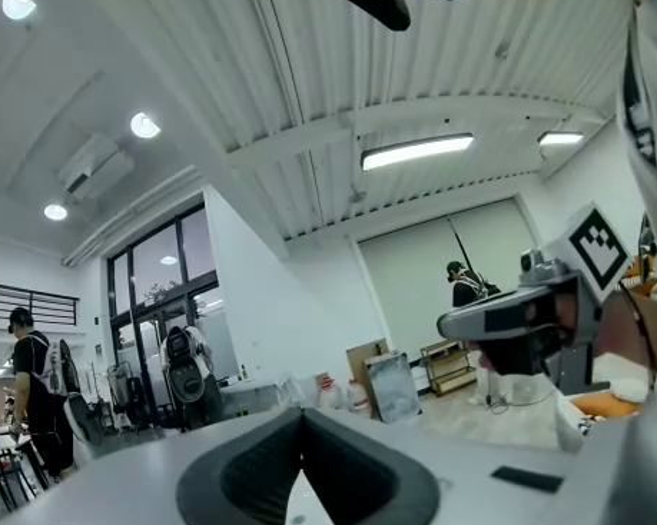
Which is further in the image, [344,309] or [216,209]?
[216,209]

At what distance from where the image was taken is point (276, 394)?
203.0 centimetres

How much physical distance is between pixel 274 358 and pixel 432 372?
2529 mm

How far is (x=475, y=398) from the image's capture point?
7.320 ft

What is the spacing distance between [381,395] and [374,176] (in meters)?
2.861

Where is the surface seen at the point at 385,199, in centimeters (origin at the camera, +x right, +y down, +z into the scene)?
(94.0, -104.3, 357.0)

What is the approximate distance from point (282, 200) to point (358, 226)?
1527 millimetres

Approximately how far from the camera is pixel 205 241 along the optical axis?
14.045 ft

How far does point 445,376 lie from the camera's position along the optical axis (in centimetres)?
285.2

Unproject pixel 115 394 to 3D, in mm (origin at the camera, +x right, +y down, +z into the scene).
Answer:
(-4711, 2747, 2858)

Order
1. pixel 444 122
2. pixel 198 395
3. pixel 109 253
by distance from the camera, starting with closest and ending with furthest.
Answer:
pixel 198 395 → pixel 444 122 → pixel 109 253

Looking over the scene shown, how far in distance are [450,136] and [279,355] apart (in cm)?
359.3

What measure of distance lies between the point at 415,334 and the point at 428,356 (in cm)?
42.9

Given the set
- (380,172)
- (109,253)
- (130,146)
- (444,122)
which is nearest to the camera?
(444,122)

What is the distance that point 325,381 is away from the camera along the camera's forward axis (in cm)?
258.8

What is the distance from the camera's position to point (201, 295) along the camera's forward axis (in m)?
3.905

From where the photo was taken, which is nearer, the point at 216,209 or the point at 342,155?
the point at 342,155

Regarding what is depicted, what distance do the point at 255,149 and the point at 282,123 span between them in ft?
1.027

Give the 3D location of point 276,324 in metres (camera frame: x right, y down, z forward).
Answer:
(-0.827, 0.986, 3.319)

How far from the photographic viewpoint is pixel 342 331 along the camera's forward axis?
10.703 feet

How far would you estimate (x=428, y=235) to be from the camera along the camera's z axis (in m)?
3.904

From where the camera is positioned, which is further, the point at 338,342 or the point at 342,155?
the point at 338,342

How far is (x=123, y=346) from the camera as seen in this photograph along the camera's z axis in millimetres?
3623
